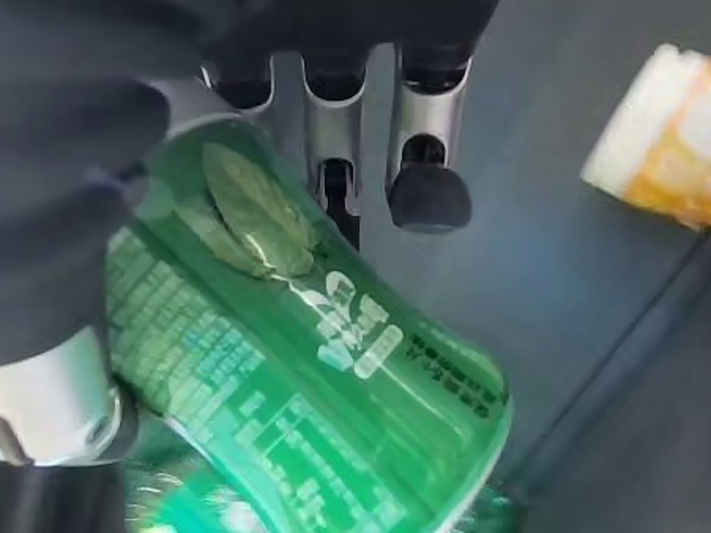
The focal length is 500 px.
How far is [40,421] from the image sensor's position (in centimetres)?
7.6

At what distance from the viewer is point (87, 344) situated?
0.236ft

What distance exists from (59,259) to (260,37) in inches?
1.74

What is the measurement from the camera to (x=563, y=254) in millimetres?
345

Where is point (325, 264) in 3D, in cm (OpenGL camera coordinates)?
(-0.6, 0.0, -9.1)

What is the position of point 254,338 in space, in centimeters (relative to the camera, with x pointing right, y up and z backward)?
(-1.8, -1.2, -8.6)

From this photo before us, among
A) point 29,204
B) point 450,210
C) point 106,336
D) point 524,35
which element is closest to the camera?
point 29,204

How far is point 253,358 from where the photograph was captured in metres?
0.086

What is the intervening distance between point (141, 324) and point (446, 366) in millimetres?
56

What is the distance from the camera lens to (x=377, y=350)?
0.292ft

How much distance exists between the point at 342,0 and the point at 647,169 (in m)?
0.252

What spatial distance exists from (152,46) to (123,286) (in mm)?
48

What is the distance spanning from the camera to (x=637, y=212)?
0.327m

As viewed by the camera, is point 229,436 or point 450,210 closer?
point 229,436

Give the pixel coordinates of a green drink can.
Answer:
(306, 374)

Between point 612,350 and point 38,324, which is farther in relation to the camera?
point 612,350

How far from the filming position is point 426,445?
87 millimetres

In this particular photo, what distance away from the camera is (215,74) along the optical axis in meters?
0.121
